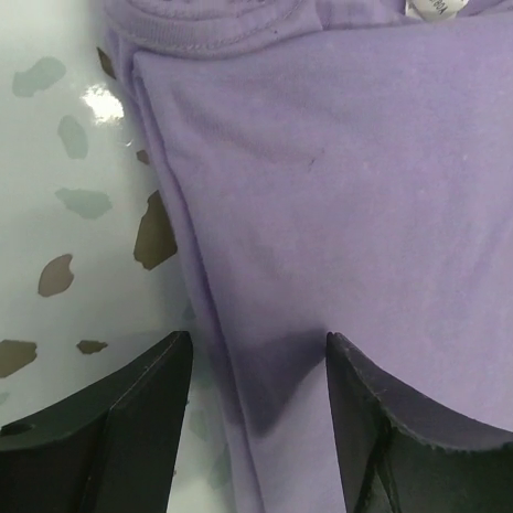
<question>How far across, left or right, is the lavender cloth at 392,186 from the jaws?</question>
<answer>Right 4.7 cm</answer>
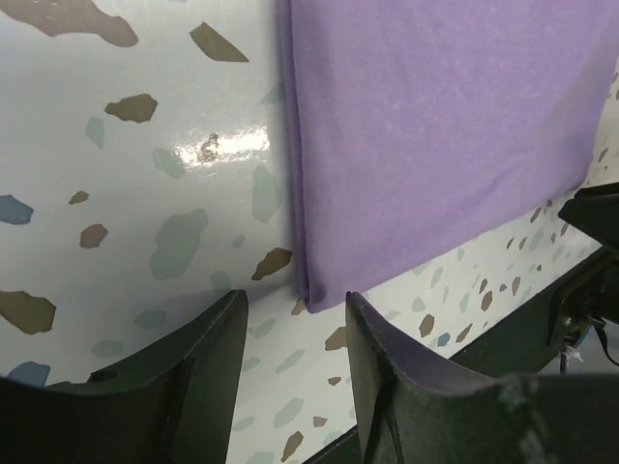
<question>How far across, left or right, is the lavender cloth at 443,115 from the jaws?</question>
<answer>Right 6.9 cm</answer>
